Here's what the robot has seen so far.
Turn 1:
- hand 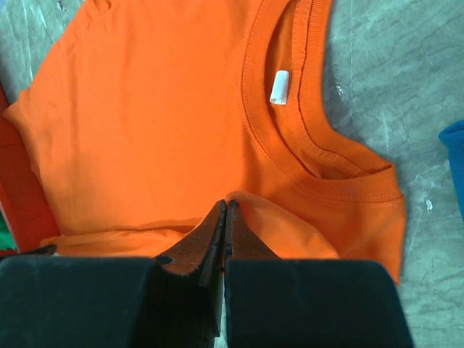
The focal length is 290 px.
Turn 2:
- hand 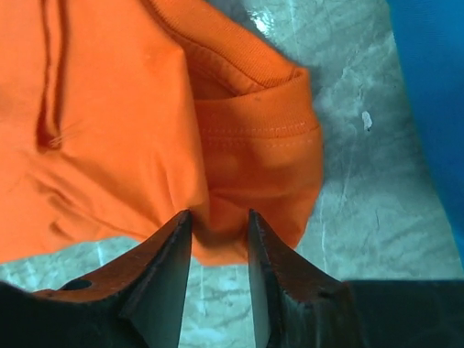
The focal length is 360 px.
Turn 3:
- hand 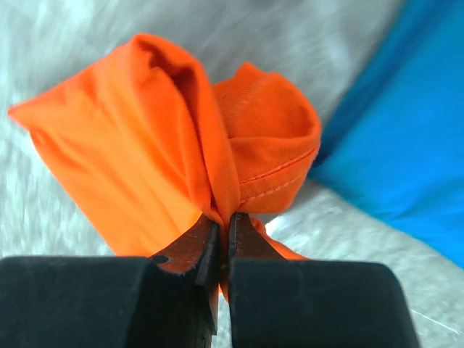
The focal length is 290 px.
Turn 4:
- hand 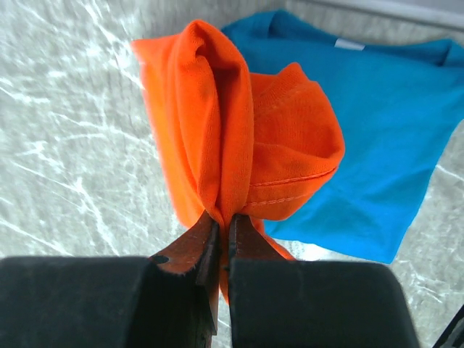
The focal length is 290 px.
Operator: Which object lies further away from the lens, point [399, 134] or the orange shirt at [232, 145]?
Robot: Point [399, 134]
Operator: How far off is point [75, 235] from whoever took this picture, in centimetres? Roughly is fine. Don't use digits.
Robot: Forty-one centimetres
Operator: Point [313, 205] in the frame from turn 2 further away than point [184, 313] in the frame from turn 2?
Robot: No
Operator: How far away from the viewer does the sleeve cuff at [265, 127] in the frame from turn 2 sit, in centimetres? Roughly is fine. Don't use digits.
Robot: Fifteen centimetres
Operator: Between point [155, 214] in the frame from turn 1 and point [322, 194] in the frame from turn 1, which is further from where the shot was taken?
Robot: Point [155, 214] in the frame from turn 1
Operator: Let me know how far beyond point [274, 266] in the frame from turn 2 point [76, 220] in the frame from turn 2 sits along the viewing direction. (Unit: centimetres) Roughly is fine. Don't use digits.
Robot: Eleven centimetres
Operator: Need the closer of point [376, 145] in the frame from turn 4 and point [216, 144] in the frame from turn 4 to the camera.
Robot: Point [216, 144] in the frame from turn 4
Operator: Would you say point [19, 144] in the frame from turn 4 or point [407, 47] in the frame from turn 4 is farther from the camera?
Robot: Point [19, 144] in the frame from turn 4
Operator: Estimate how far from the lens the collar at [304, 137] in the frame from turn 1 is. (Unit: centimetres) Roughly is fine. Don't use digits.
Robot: Twenty centimetres
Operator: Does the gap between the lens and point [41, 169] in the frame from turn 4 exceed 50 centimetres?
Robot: No
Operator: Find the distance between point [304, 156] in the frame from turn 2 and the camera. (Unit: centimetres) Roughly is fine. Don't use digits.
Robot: Fifteen centimetres
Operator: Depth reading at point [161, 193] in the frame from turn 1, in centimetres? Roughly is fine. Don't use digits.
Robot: Thirty-six centimetres
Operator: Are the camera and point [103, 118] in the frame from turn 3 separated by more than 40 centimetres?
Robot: No
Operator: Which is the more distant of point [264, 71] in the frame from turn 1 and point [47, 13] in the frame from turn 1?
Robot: Point [47, 13] in the frame from turn 1
